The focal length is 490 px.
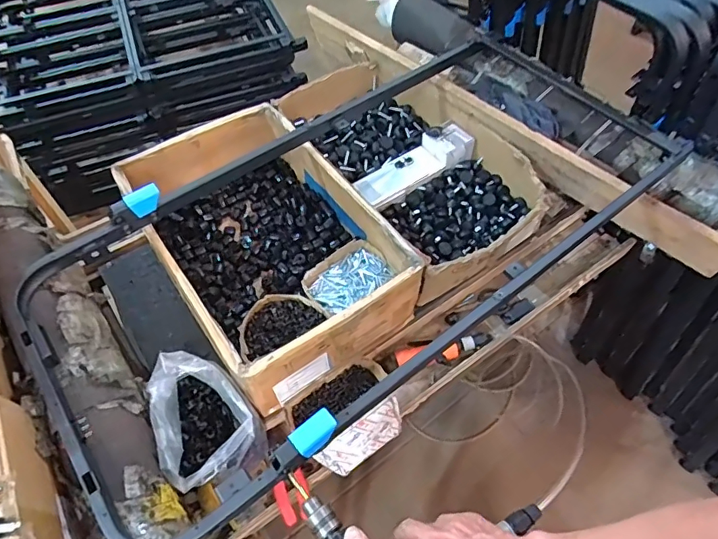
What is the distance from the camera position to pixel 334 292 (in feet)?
2.92

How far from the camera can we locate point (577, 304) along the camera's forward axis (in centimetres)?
173.4

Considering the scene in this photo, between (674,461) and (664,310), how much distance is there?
1.434 ft

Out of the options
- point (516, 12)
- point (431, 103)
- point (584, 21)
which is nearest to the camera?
point (431, 103)

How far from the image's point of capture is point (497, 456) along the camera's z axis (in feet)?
4.67

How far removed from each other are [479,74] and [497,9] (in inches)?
10.57

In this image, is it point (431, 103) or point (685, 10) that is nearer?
point (685, 10)

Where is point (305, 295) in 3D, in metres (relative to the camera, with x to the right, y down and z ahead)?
(-0.095, 0.047, 0.874)

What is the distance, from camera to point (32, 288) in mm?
728

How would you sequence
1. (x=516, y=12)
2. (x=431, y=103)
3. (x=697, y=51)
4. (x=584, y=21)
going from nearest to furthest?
(x=697, y=51)
(x=431, y=103)
(x=516, y=12)
(x=584, y=21)

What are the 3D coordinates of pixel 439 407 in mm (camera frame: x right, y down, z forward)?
(250, 428, 1508)

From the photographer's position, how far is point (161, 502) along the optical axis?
606 millimetres

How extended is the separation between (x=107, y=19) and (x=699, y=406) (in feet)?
8.03

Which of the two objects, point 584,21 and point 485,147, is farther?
point 584,21

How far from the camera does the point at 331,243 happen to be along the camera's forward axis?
1004 mm

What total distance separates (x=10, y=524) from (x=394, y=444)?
1100 millimetres

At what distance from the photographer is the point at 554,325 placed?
1718 millimetres

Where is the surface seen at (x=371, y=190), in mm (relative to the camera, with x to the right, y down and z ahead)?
(26, -169, 1033)

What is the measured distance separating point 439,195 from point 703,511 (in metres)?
0.76

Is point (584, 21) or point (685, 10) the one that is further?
point (584, 21)

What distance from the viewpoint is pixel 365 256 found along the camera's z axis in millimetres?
925

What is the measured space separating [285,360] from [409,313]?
0.893ft

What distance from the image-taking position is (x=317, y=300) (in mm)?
875
